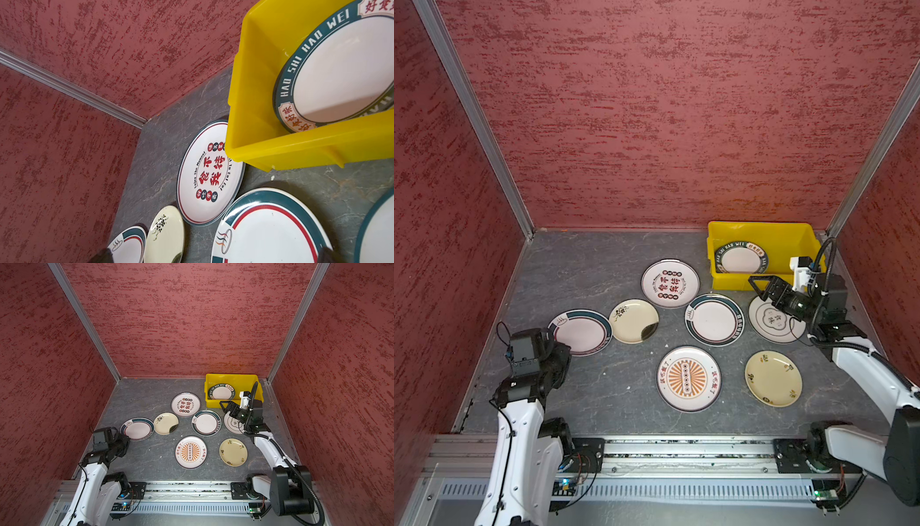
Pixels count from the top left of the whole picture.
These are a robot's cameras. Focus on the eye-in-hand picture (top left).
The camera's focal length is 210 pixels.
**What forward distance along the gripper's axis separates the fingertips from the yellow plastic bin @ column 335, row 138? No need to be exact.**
The yellow plastic bin @ column 335, row 138 lies ahead of the gripper tips, along the gripper axis, by 9 cm.

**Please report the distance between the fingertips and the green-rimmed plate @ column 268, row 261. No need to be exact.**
The green-rimmed plate @ column 268, row 261 sits 21 cm from the gripper's fingertips.

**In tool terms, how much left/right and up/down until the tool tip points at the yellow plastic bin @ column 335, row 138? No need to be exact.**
To point right at the yellow plastic bin @ column 335, row 138, I need to shift 10 cm right and 2 cm up.

